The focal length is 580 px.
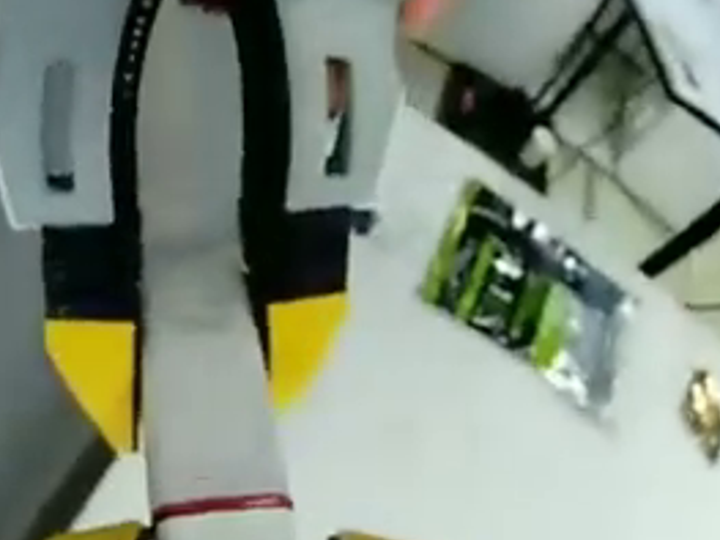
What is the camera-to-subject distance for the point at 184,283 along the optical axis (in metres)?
0.140

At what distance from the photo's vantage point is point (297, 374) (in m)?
0.148

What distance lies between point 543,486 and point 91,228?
271 mm

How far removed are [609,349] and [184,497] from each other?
33.0 centimetres

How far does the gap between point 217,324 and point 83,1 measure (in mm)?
78

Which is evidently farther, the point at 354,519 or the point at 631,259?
the point at 631,259

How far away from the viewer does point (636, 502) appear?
316 mm

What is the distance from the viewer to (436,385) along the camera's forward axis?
0.967 feet

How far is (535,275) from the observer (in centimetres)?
36.3

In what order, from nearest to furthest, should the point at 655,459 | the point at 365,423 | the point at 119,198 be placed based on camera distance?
the point at 119,198 → the point at 365,423 → the point at 655,459

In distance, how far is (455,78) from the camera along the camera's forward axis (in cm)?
168.2

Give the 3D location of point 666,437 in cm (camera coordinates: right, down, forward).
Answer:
(22.0, 11.3, 35.5)

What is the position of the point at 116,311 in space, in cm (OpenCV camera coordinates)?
(-5.4, 0.9, 12.0)

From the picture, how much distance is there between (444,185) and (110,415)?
0.283m

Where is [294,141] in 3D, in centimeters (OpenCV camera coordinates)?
(-1.4, -2.8, 12.2)

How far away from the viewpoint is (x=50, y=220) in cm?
10.7

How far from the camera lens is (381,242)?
32.5cm

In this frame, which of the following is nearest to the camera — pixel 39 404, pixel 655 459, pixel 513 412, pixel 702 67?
pixel 39 404

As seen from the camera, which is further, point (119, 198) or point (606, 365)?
point (606, 365)

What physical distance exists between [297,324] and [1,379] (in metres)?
0.150

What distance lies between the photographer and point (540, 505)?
28.6 centimetres

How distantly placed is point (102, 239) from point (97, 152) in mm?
19

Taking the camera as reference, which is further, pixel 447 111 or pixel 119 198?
pixel 447 111
